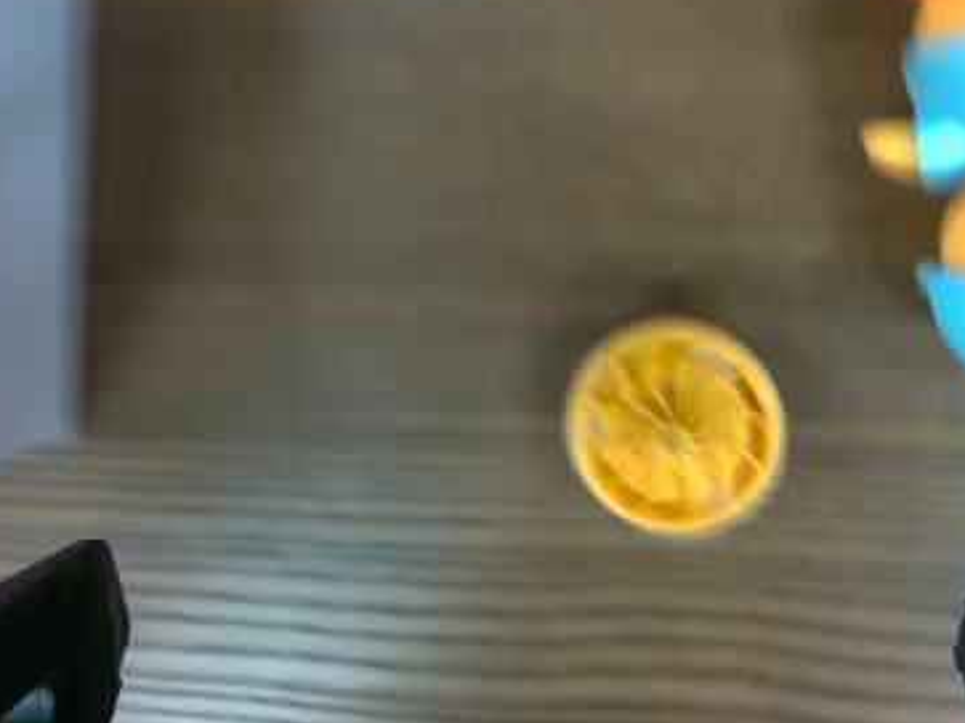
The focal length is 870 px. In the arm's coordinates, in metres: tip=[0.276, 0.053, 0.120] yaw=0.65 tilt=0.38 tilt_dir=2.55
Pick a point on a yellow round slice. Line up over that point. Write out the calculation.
Yellow round slice: pixel (676, 410)
Where the gripper would land: (621, 384)
Gap right in the picture ≈ 0.013 m
Gap up in the picture ≈ -0.006 m
Picture right, in the arm's axes = (cos(yaw), sin(yaw)) = (cos(0.65), sin(0.65)) = (0.796, 0.605)
Picture up, in the arm's axes = (-sin(yaw), cos(yaw)) = (-0.605, 0.796)
Move = gap right * picture right + gap up * picture up = 0.013 * (0.796, 0.605) + (-0.006) * (-0.605, 0.796) = (0.014, 0.003) m
New position = tip + move = (0.276, 0.053) + (0.014, 0.003) = (0.290, 0.056) m
Length of the move = sqrt(0.014^2 + 0.003^2) = 0.014 m
Lined up to begin with (within 0.02 m)? 0.014 < 0.02, so yes
